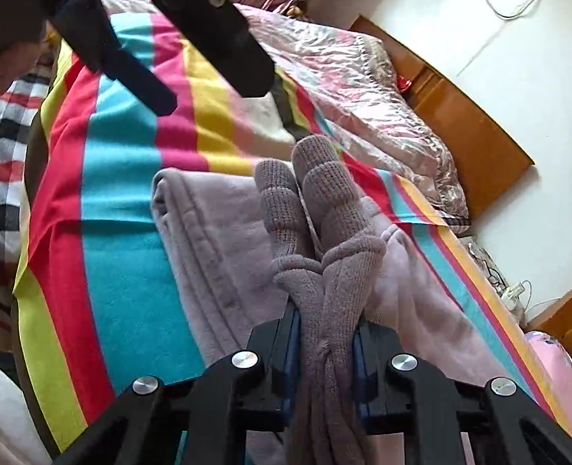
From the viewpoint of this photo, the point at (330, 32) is 158 cm away.
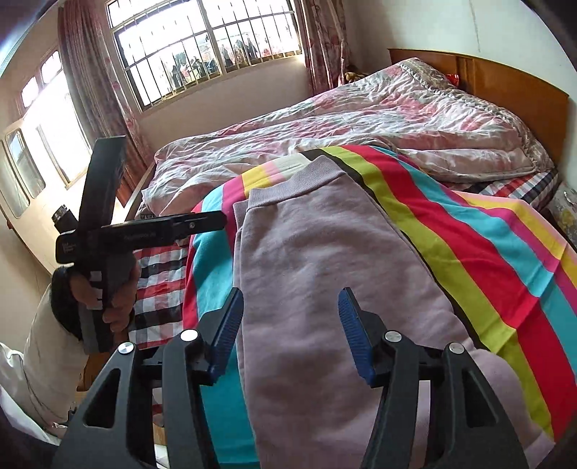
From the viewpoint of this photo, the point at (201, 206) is 47 cm away.
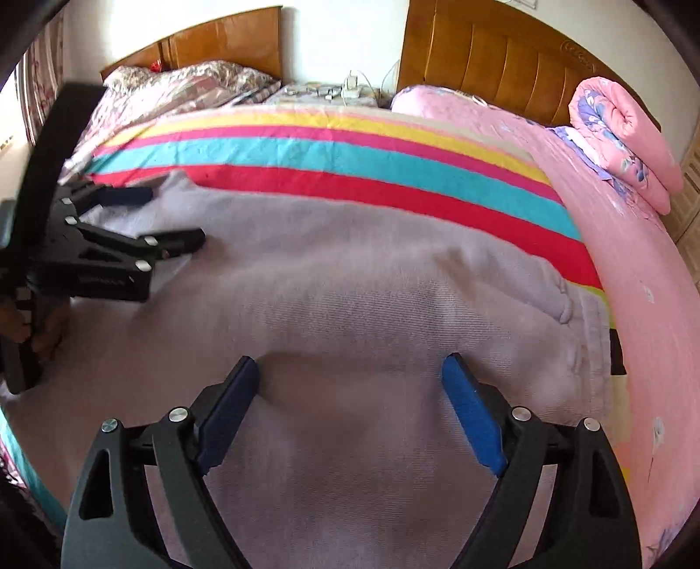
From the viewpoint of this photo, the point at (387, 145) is 27 cm away.
